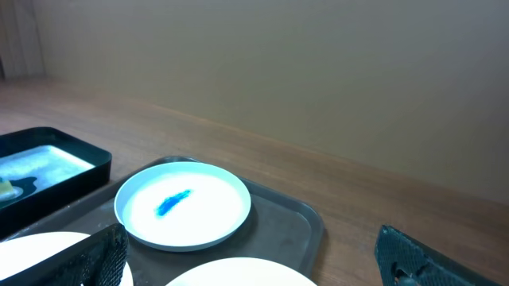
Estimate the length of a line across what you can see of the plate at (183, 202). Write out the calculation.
Real size ≈ 18.1 cm
Opposite edges: (114, 206), (250, 206)
Apparent size = 250 - 114 = 136 px
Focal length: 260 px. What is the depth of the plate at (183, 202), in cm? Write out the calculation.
Depth = focal length · real size / apparent size = 260 · 18.1 / 136 = 34.6 cm
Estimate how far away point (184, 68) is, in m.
0.676
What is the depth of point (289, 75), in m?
0.578
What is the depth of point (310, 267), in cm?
30.6
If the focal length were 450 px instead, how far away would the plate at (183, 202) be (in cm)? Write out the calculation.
Depth = focal length · real size / apparent size = 450 · 18.1 / 136 = 59.9 cm
